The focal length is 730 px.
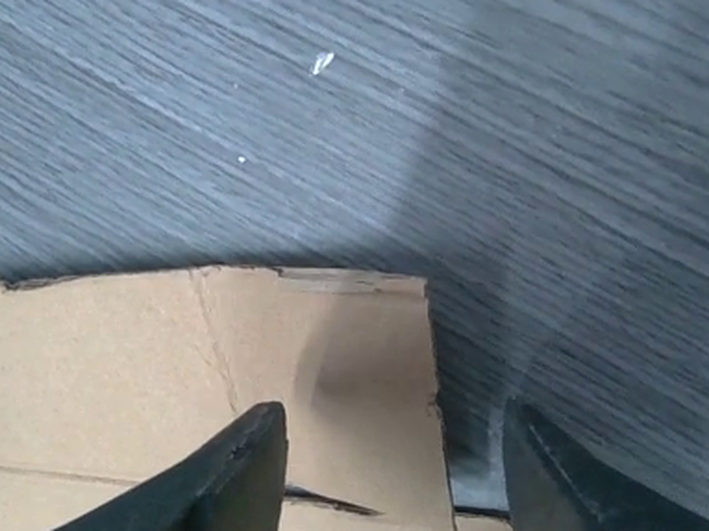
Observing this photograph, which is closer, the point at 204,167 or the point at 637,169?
the point at 637,169

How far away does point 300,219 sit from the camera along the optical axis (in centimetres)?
15.9

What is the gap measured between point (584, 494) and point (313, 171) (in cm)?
9.0

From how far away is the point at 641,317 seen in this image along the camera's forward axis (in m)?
0.132

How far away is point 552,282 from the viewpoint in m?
0.138

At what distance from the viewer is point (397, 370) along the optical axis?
156mm

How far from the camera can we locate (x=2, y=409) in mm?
215

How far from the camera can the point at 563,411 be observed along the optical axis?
5.61 inches

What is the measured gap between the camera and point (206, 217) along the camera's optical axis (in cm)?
16.9

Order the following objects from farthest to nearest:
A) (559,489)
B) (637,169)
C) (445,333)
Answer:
(445,333), (637,169), (559,489)

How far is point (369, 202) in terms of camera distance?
0.151m

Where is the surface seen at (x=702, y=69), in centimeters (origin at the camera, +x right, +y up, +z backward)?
(5.8, 3.2, -12.0)

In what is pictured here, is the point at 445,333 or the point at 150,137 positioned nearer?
the point at 445,333

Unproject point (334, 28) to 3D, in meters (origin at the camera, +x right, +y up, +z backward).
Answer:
(-0.004, 0.046, -0.146)

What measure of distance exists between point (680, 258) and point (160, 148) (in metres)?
0.114

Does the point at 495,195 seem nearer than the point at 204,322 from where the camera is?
Yes

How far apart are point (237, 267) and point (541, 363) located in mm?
71

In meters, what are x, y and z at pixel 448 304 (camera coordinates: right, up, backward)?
(0.019, -0.008, -0.148)

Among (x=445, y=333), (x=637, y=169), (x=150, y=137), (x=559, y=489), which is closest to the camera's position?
(x=559, y=489)

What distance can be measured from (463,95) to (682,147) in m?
0.040

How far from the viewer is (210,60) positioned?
0.160 meters

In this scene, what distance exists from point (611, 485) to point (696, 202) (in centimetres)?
5.7
